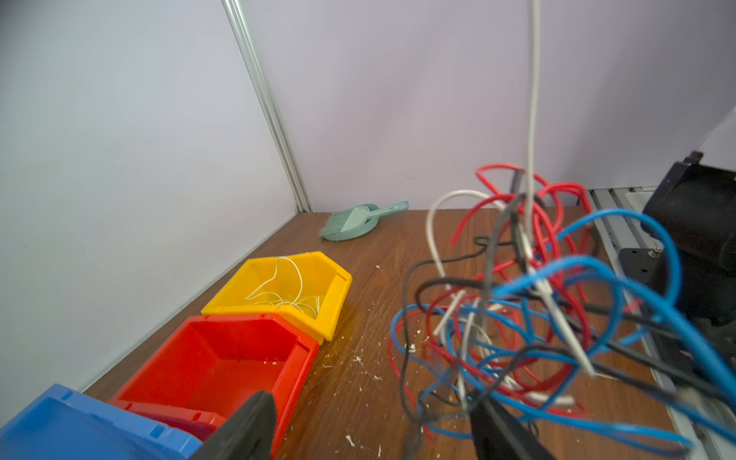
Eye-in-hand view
pixel 161,151 camera depth ... 50.9 cm
pixel 322,176 camera depth ... 74.7 cm
pixel 421,116 camera range ... 55.0 cm
pixel 158,142 z distance from camera ... 50.4 cm
